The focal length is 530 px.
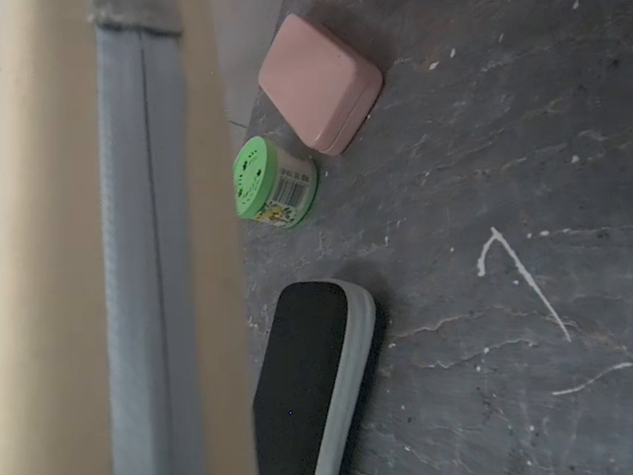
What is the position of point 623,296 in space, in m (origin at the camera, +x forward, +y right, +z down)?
(0.279, 0.117, 0.024)

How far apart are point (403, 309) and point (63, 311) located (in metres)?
0.319

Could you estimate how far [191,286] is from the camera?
0.073 m

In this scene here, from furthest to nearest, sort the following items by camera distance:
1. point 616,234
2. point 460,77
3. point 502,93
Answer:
point 460,77
point 502,93
point 616,234

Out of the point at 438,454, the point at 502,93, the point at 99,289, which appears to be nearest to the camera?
the point at 99,289

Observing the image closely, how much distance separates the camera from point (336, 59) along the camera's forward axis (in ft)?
1.473

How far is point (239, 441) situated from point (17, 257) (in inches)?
1.53

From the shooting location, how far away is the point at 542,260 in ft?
1.016

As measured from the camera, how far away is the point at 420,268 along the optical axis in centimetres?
36.8

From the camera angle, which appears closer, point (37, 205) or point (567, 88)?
point (37, 205)

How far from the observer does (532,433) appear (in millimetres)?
289

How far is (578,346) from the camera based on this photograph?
0.286m

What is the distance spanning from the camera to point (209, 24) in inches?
3.38

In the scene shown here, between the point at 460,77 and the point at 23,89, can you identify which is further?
the point at 460,77

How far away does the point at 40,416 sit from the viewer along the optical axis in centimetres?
5.9

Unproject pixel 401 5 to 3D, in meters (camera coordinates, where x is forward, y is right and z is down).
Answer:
(0.453, 0.054, -0.161)

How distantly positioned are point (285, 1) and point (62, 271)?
611 mm

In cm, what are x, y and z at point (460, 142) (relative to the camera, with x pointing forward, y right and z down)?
(37.1, 7.7, -5.2)

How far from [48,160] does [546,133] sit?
29.8 centimetres

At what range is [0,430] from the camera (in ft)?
0.189

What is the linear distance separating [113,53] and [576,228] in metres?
0.266

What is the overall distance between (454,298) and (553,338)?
0.185ft

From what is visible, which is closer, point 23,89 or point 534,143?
point 23,89
